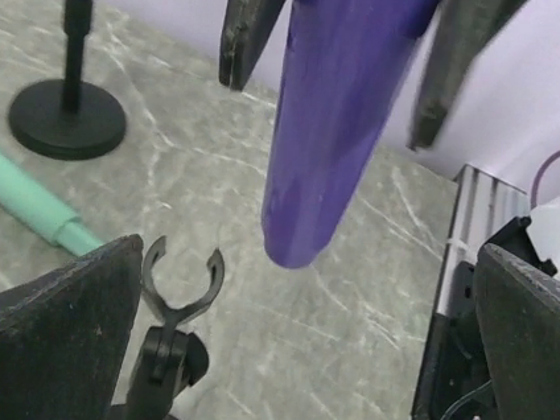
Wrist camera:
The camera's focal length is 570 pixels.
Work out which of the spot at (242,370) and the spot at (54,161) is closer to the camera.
spot at (242,370)
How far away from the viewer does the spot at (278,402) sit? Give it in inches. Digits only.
18.0
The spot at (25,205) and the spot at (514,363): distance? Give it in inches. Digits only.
17.6
